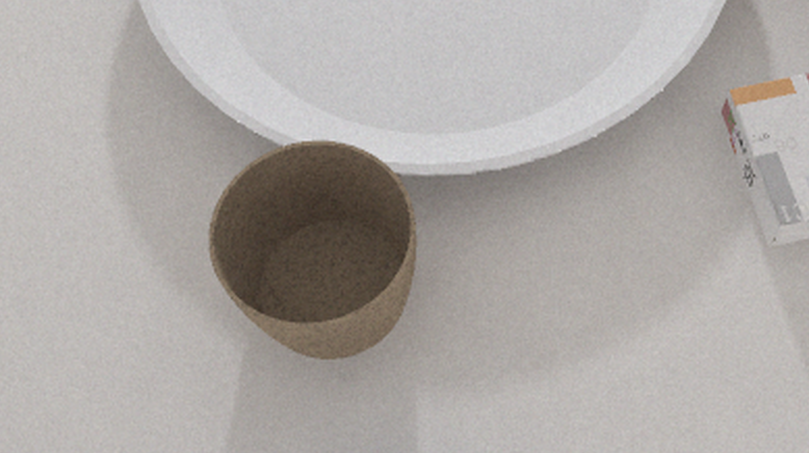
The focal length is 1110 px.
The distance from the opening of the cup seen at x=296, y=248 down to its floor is 5.3cm.
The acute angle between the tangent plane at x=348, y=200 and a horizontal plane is 81 deg.
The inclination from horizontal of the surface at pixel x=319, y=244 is 0 deg.
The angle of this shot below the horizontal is 64 deg.
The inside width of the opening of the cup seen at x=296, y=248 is 7.1cm.
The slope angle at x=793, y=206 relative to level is 0 deg.
